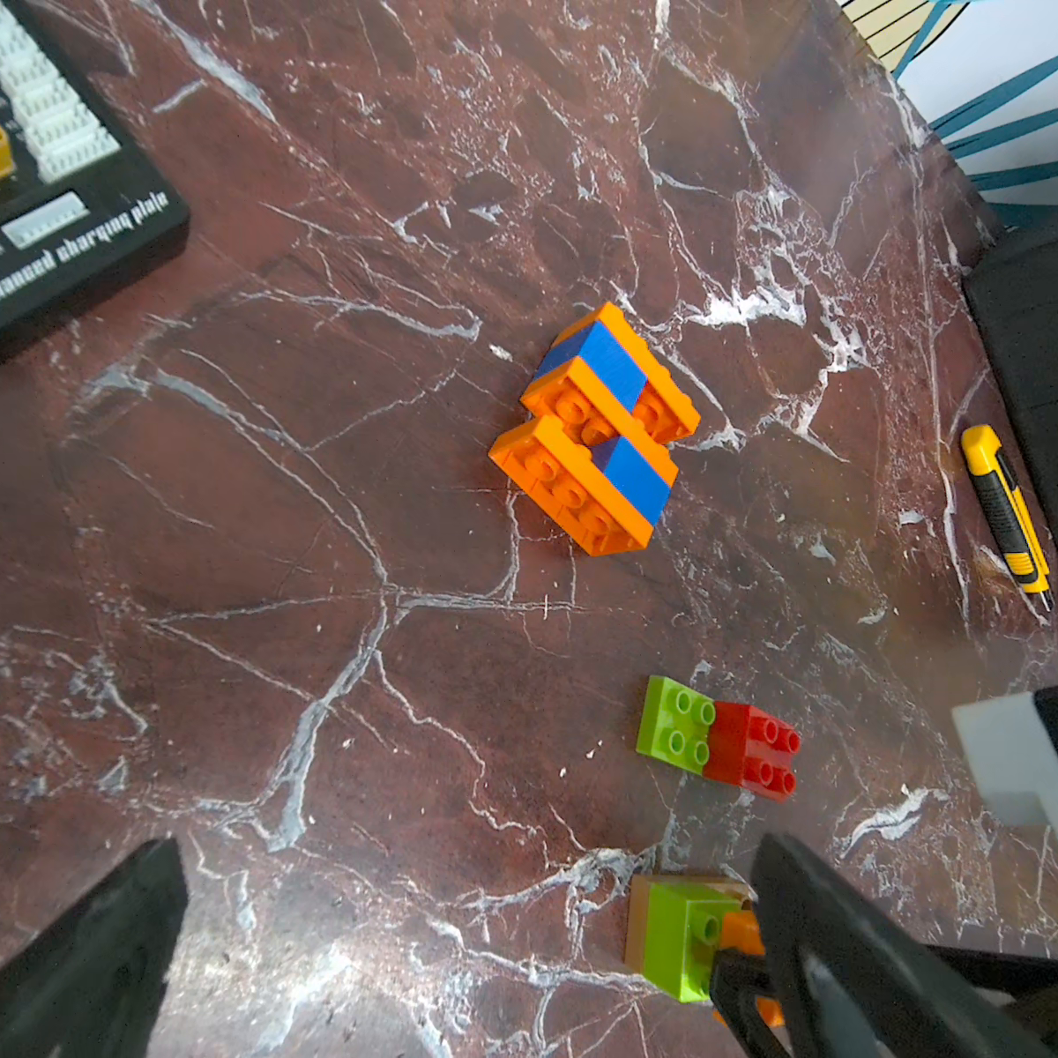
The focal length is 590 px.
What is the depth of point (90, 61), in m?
0.18
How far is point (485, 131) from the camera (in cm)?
25.4
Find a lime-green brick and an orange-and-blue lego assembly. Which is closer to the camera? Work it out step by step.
Lime-green brick: pixel (676, 721), depth ~ 25.6 cm
Orange-and-blue lego assembly: pixel (588, 460), depth ~ 22.1 cm
Depths: 22.1 < 25.6
Closer to the camera: orange-and-blue lego assembly
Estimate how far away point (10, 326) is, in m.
0.15
